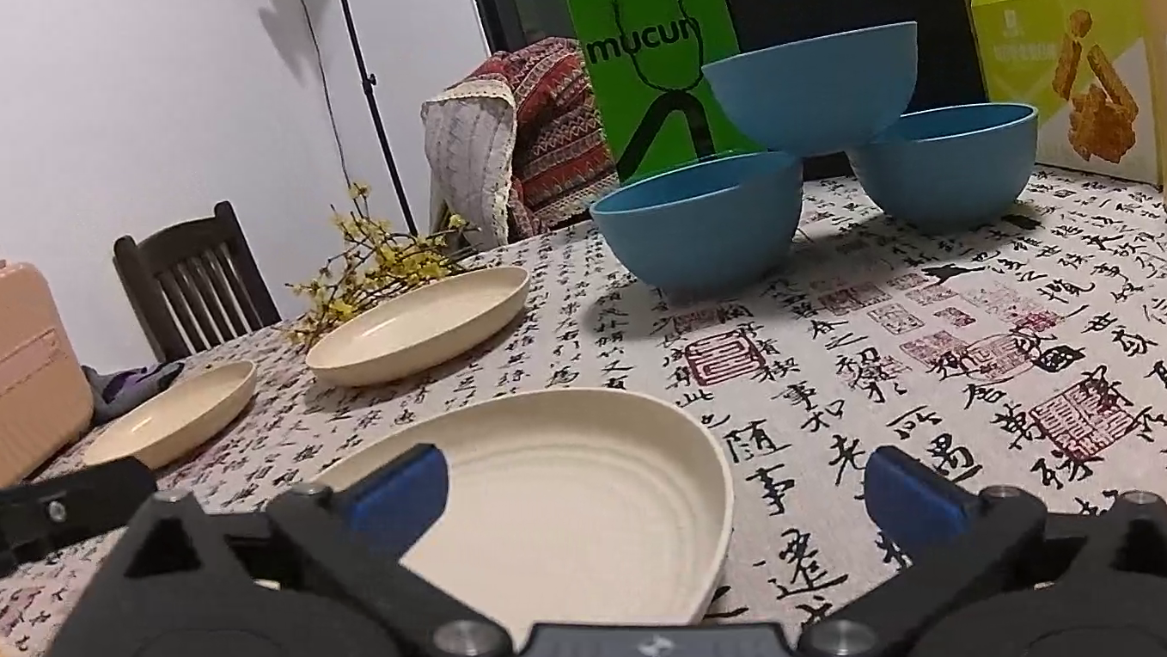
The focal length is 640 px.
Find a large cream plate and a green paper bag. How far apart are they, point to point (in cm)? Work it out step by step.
Large cream plate: pixel (587, 503), depth ~ 23.3 cm
Green paper bag: pixel (649, 33), depth ~ 65.9 cm
Gap in the image plane ~ 36.6 cm
Depth gap = 65.9 - 23.3 = 42.6 cm
Distance = sqrt(gap in the image plane**2 + depth gap**2) = sqrt(36.6**2 + 42.6**2) = 56.2 cm
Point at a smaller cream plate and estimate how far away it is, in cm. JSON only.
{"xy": [176, 437], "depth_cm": 37.0}
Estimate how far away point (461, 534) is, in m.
0.23
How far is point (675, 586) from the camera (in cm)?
17.8
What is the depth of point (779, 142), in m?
0.40
